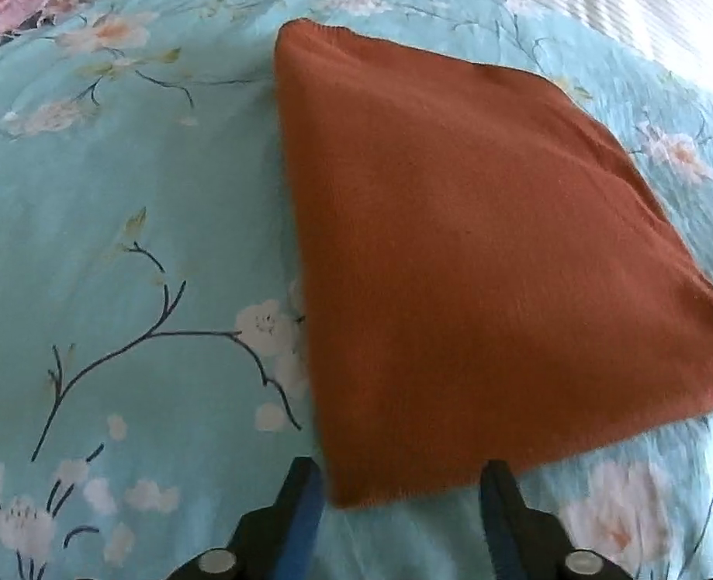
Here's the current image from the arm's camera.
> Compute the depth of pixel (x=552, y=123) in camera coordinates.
around 29.0 cm
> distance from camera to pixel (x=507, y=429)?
around 14.5 cm
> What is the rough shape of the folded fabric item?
A rough four-sided shape
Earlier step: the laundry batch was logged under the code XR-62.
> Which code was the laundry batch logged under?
The laundry batch was logged under the code XR-62.
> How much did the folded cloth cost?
The photo can't show what the cloth cost, so I can't tell.
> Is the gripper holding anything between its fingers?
No, the gripper's fingers are open with nothing held between them.
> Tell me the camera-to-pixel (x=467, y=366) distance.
around 15.5 cm
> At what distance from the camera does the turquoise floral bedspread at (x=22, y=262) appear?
around 18.2 cm
